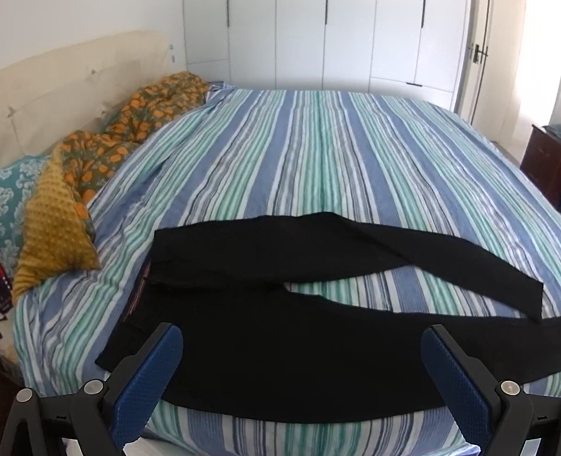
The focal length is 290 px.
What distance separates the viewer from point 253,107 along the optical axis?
1327 millimetres

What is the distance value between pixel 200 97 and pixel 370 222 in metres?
1.18

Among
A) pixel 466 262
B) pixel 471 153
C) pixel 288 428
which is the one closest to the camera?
pixel 288 428

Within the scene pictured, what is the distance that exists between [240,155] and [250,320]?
604 mm

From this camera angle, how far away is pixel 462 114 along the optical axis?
86.58 inches

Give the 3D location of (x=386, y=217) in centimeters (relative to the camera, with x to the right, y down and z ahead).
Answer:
(25.0, -2.7, 64.1)

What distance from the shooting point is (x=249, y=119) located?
1171 millimetres

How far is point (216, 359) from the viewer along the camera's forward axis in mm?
373

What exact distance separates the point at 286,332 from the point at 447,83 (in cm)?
253.7

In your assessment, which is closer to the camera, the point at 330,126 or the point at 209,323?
the point at 209,323

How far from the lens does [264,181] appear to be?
77.0cm

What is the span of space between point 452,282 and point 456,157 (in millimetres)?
665

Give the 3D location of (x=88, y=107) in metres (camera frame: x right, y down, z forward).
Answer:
(-0.762, -0.481, 0.865)

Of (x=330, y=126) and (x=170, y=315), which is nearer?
(x=170, y=315)

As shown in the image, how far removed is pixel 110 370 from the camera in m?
0.34

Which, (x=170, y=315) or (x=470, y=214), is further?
(x=470, y=214)

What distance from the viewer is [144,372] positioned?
78 millimetres

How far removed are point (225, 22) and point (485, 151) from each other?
6.961 ft

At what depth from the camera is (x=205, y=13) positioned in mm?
1827

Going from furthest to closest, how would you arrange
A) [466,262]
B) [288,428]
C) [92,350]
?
[466,262] > [92,350] > [288,428]

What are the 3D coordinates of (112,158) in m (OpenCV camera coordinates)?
(-0.515, -0.217, 0.750)

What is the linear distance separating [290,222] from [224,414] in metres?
0.42

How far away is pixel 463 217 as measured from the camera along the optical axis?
63.2cm
